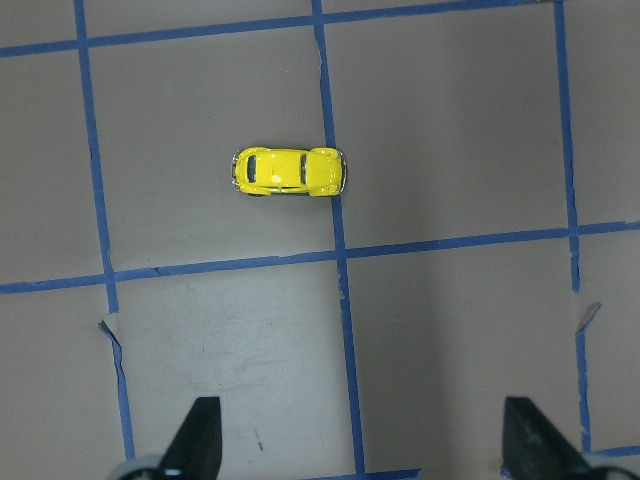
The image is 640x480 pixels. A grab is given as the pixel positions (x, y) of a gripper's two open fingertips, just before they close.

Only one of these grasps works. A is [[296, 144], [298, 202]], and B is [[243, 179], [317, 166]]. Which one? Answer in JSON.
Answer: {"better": "A", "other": "too_narrow"}

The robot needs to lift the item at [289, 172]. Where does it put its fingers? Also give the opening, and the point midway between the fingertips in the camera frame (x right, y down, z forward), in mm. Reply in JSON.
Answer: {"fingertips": [[289, 140], [289, 203]], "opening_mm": 63, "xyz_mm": [-36, -68, 469]}

